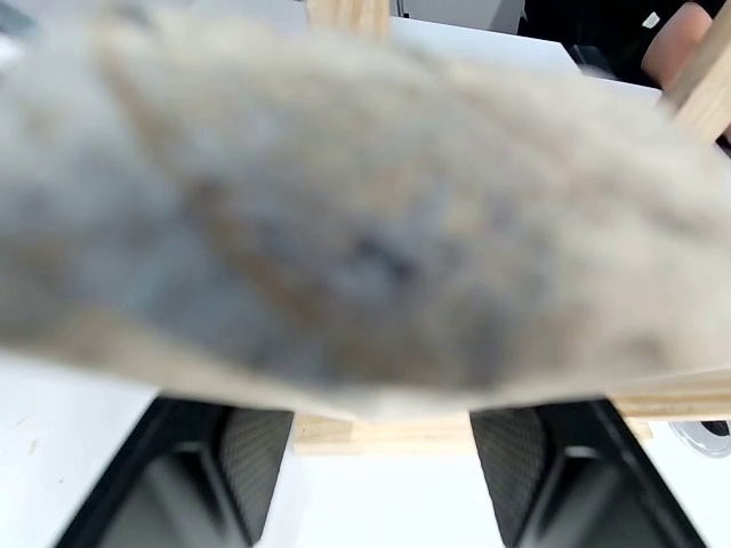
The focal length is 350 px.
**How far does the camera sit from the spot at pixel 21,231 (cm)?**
It's 8.0 centimetres away.

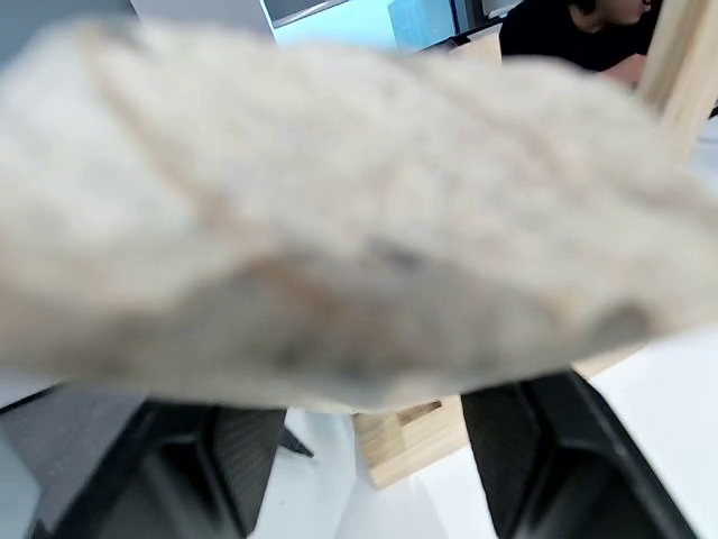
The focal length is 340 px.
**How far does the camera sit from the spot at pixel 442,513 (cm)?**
It's 22.1 centimetres away.

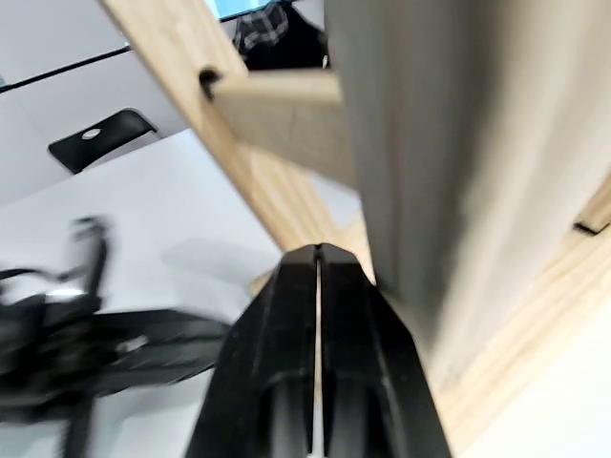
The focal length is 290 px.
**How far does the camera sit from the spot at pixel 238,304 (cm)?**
It's 21.7 centimetres away.

